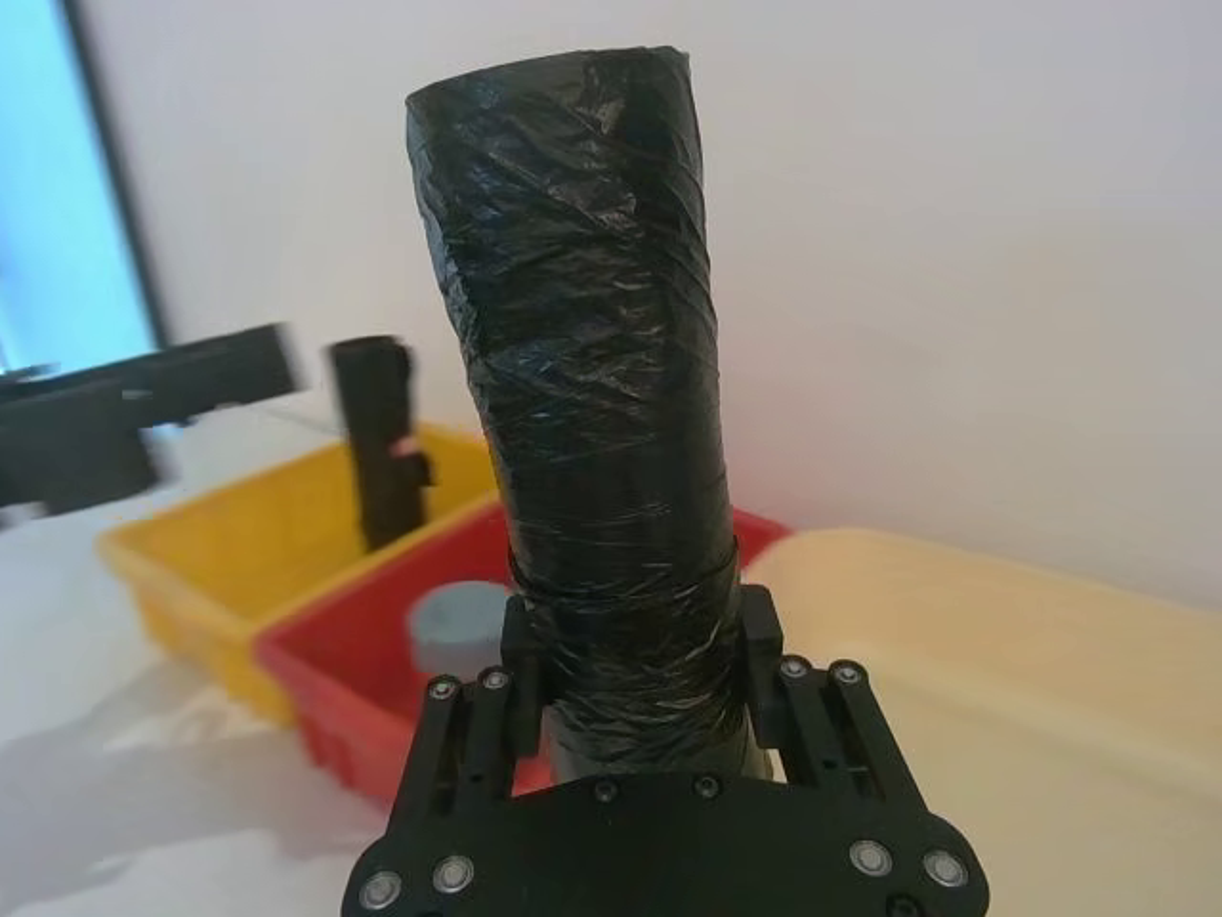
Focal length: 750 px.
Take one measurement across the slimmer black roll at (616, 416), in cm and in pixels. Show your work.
Physical size ≈ 4.3 cm
Edges: (486, 429), (717, 406)
Size in the image = √((717 - 486)² + (429 - 406)²) = 232 px
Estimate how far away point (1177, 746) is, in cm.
34.9
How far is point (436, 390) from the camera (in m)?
0.652
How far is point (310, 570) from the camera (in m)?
0.528
